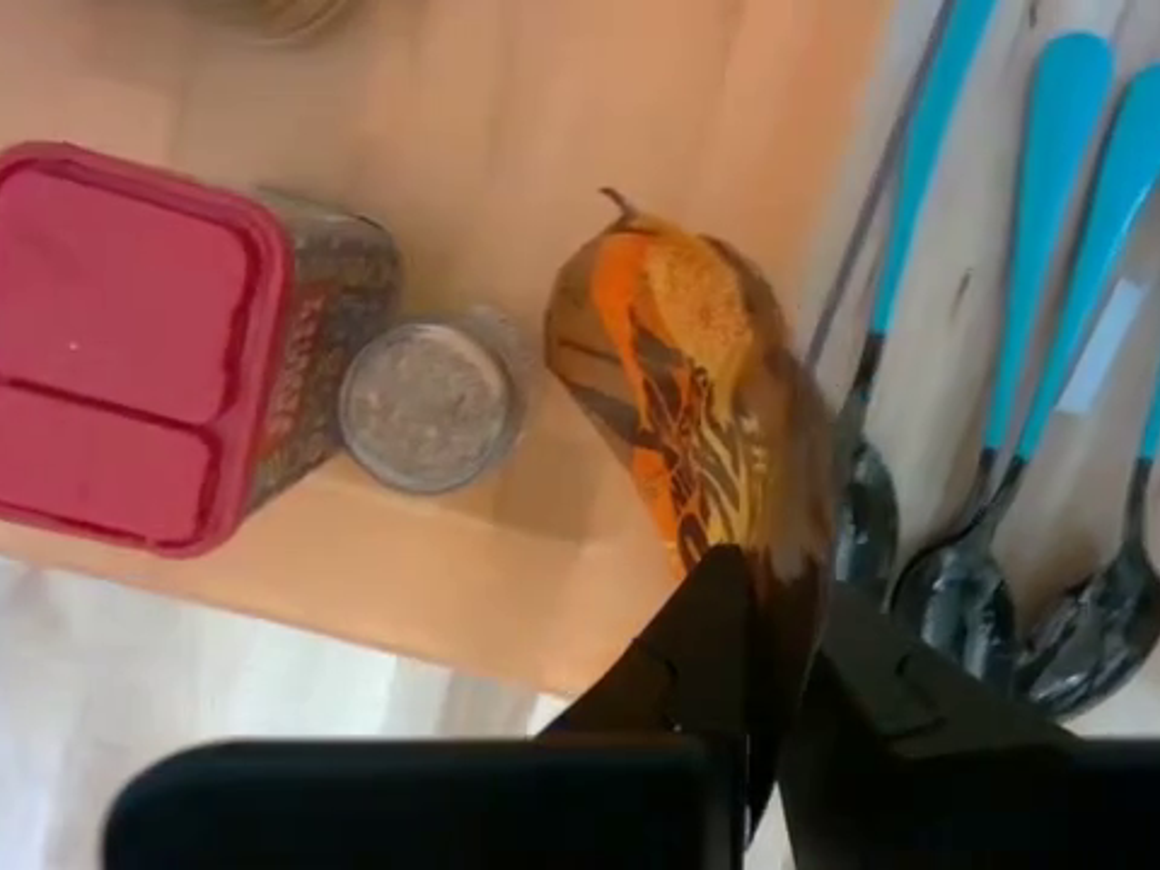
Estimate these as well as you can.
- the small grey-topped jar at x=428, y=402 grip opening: 4 cm
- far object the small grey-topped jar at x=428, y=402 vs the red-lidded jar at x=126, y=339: The small grey-topped jar
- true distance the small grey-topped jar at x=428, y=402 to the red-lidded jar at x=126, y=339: 5 cm
